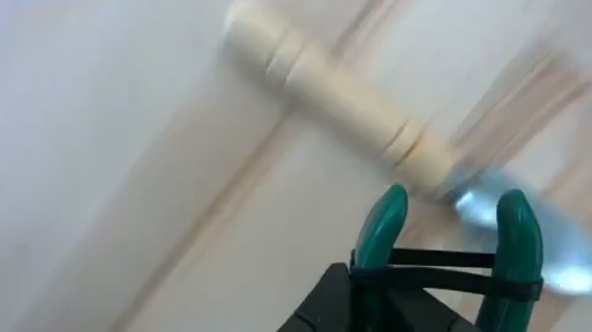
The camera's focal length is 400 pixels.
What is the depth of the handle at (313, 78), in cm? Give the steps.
Actual span ~ 10.4 cm
Opposite edges: (228, 15), (449, 178)
Apparent span = sqrt((449 - 228)**2 + (178 - 15)**2) = 275 px
Distance = focal length * actual span / apparent span = 400 * 10.4 / 275 = 15.1 cm
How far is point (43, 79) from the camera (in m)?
0.144
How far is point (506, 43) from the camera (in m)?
0.158
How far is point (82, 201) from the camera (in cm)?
15.0
